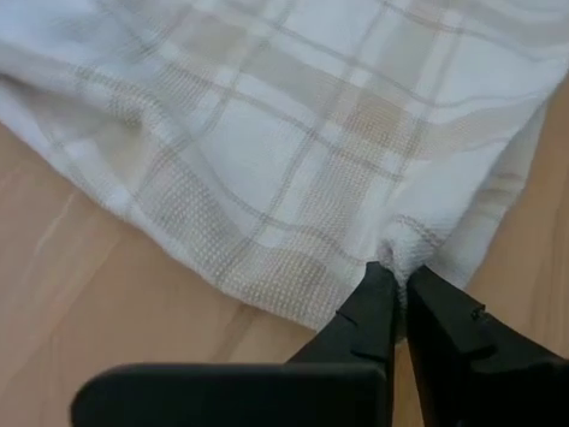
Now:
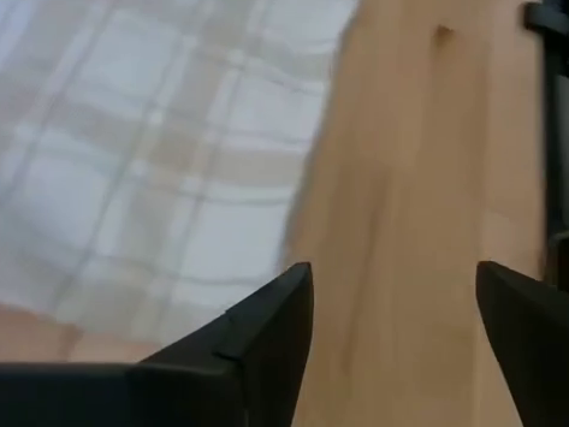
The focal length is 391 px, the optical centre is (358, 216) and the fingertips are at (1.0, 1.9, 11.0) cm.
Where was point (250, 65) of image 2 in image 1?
[468, 28]
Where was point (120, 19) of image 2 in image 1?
out of view
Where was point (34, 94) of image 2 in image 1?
[239, 37]
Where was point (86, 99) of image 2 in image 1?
[288, 47]
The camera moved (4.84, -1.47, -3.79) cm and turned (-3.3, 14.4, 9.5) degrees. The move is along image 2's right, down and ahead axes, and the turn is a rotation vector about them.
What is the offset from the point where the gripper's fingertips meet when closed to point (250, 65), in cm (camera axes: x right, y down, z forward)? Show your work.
Match in image 1: (468, 28)
Lens distortion: small
Without the rotation = (468, 28) rotated by (3.3, -14.4, -9.5) degrees = (335, -2)
Shift in x = 335 - 250 = 85 px
Pixels from centre = 335 - 358 = -23 px
Depth = (focal length * move right - pixels from centre * move ahead) / shift = (391 * 4.84 - (-23) * (-3.79)) / 85 = (1892.44 - 87.17) / 85 = 1805.27 / 85 = 21.2 cm
Right of the camera = (x - centre x) * depth / focal length = (250 - 358) * 21.2 / 391 = -5.9 cm
Down from the camera = (y - centre y) * depth / focal length = (65 - 216) * 21.2 / 391 = -8.2 cm
From the fingertips = (right, down, depth) - fingertips = (-5.9, -8.2, 21.2) - (1.0, 1.9, 11.0) = (-6.9, -10.1, 10.2) cm
Would closing now pinch that exact spot? no
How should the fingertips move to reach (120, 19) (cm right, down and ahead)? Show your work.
Match in image 1: out of view, so can't triangulate
Depth by eye ~ 20.0 cm
Right of the camera ~ -12.3 cm
Down from the camera ~ -10.2 cm
From the fingertips = (right, down, depth) - fingertips = (-12.3, -10.2, 20.0) - (1.0, 1.9, 11.0) = (-13.3, -12.1, 9.0) cm
Would closing now pinch that exact spot? no
